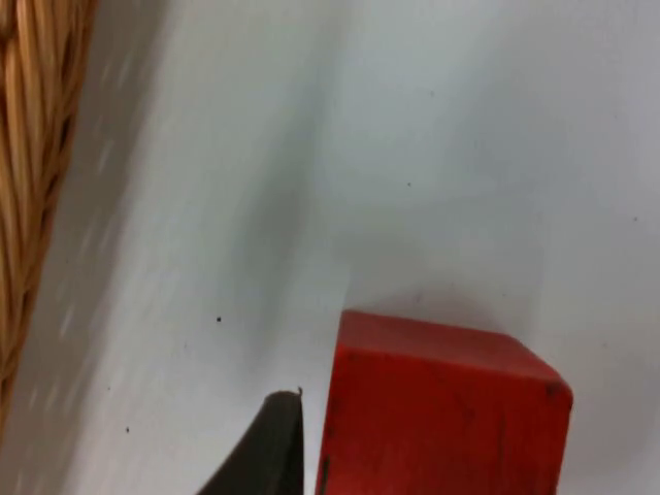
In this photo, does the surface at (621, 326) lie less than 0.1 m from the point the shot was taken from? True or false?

False

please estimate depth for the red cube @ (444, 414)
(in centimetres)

13 cm

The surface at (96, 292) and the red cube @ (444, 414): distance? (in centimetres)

11 cm

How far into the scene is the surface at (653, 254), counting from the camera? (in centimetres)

18 cm

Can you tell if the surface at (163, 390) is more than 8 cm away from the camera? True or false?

True

